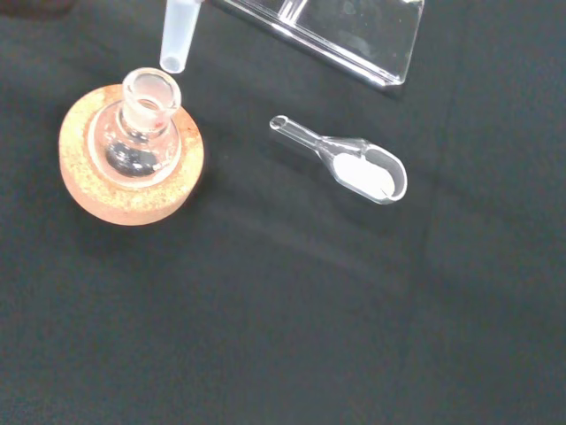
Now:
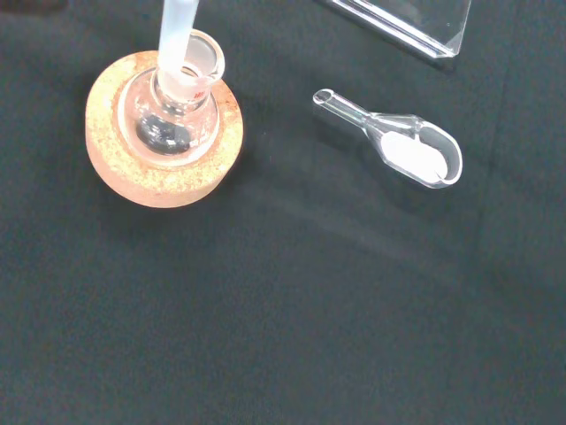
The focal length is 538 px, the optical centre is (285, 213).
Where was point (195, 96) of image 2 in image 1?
[155, 125]
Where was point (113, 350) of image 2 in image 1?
[86, 355]
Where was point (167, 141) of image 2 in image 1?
[134, 165]
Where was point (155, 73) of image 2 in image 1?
[121, 104]
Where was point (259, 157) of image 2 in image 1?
[221, 178]
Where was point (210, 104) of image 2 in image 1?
[171, 131]
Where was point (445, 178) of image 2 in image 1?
[392, 195]
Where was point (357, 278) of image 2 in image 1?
[312, 287]
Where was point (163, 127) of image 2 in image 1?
[129, 153]
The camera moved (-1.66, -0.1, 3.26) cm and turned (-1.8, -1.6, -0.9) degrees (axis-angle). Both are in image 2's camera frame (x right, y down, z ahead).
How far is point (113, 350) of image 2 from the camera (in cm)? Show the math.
Match in image 1: (86, 355)
Lens distortion: small
With the camera's turn undone = (86, 355) rotated by (1.8, 1.6, 0.9) degrees = (102, 333)
Parallax in y = 333 - 350 = -17 px
Pixels from centre = 333 - 213 = 120 px
Depth = (focal length * move down - pixels from centre * move ahead) / parallax = (538 * (-0.1) - 120 * 3.26) / (-17) = (-53.8 - 391.2) / (-17) = -445 / (-17) = 26.2 cm
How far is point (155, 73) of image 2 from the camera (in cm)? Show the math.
Match in image 1: (121, 104)
Lens distortion: small
With the camera's turn undone = (121, 104) rotated by (1.8, 1.6, 0.9) degrees = (138, 85)
Parallax in x = 138 - 155 = -17 px
Pixels from centre = 138 - 285 = -147 px
Depth = (focal length * move right - pixels from centre * move ahead) / parallax = (538 * (-1.66) - (-147) * 3.26) / (-17) = (-893.08 - (-479.22)) / (-17) = -413.86 / (-17) = 24.3 cm
